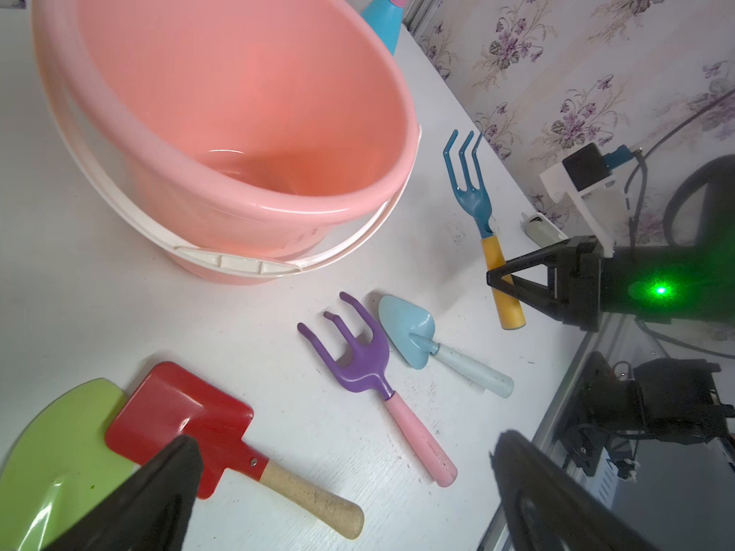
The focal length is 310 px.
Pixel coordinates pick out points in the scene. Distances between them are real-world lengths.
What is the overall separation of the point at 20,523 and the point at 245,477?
135mm

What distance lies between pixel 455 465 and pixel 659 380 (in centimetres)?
29.8

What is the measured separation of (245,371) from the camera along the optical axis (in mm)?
282

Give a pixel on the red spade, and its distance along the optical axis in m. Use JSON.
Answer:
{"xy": [181, 418], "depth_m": 0.237}

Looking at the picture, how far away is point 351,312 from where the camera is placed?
36.0cm

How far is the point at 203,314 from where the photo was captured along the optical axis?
281 mm

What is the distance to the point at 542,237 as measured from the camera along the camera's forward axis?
1.984 feet

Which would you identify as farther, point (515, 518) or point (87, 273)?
point (87, 273)

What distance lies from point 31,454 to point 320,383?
0.21m

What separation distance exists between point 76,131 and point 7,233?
0.504ft

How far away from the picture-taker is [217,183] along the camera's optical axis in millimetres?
136

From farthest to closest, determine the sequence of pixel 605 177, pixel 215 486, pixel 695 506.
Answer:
pixel 695 506 → pixel 605 177 → pixel 215 486

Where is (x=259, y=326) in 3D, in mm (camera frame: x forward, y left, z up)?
(302, 108, -47)

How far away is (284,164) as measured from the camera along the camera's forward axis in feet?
1.14

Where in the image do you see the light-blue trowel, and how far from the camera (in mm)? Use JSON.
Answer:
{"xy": [411, 329], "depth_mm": 380}

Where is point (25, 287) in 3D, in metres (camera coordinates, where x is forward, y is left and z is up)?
(0.224, 0.267, -0.009)

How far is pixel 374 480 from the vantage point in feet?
1.00

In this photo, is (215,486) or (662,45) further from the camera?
(662,45)

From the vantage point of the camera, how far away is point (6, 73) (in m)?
0.27
